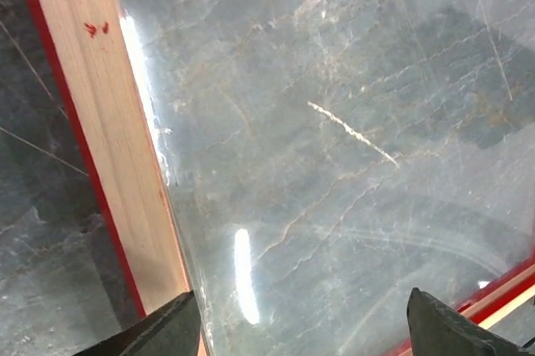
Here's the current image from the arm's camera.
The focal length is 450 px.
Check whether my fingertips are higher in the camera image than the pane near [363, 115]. no
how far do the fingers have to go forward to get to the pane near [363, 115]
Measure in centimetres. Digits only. 8.5
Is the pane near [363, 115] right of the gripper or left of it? right
